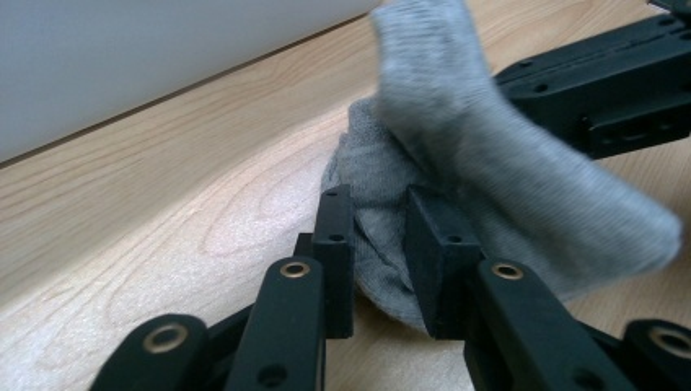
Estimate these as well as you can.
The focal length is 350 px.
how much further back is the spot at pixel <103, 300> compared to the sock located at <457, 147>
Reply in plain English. By about 2.1 cm.
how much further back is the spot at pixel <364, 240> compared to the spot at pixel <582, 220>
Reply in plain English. By about 3.2 cm.
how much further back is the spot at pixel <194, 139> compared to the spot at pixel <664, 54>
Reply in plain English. By about 6.4 cm.
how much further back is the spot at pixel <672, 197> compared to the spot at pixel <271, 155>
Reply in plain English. By about 2.7 cm.
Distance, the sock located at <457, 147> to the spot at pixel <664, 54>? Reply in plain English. About 4.1 cm apart.
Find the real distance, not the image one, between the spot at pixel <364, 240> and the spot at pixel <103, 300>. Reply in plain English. About 7.3 cm apart.
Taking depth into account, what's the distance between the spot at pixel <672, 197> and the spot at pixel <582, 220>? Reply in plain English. approx 14.4 cm
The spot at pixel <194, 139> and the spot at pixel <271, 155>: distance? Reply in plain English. Roughly 2.9 cm.
